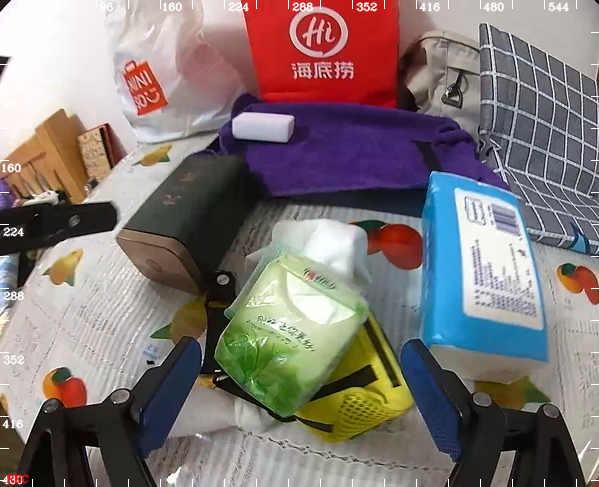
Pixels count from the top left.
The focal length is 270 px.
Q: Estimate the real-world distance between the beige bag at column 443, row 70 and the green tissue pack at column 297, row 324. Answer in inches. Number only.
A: 16.7
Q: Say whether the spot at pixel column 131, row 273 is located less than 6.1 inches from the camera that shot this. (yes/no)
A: no
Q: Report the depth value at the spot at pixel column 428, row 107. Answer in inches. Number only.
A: 14.4
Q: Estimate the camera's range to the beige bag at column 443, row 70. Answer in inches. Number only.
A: 12.5
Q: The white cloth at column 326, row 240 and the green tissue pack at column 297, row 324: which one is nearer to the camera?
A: green tissue pack
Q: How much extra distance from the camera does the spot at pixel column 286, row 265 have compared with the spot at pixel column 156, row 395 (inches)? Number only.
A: 3.0
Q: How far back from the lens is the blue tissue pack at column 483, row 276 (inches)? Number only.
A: 5.6
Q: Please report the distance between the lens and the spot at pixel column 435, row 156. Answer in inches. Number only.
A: 12.7
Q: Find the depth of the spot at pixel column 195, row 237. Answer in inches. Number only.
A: 7.8
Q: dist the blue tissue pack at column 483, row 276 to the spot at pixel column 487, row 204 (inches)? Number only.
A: 2.9
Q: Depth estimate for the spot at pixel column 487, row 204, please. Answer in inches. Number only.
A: 7.1
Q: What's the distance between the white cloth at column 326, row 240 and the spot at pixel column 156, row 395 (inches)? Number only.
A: 4.7
